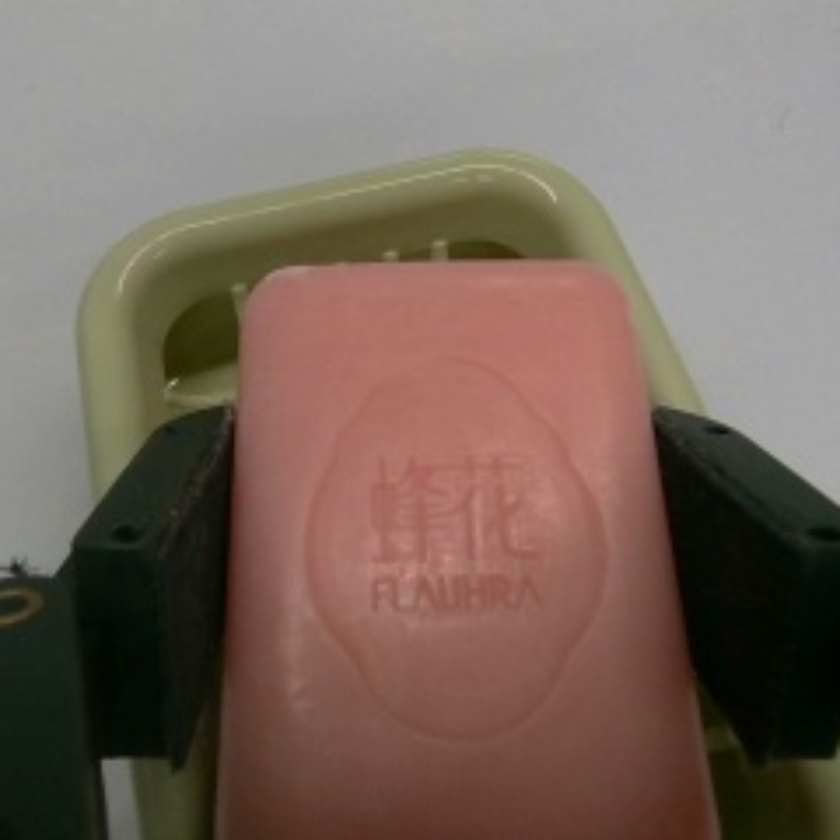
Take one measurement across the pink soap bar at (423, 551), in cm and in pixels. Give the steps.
Physical size ≈ 4.4 cm
Edge pixels: (232, 551), (666, 551)
Apparent size = 666 - 232 = 434 px
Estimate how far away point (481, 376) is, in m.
0.080
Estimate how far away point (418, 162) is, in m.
0.125
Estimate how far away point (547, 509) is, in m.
0.075
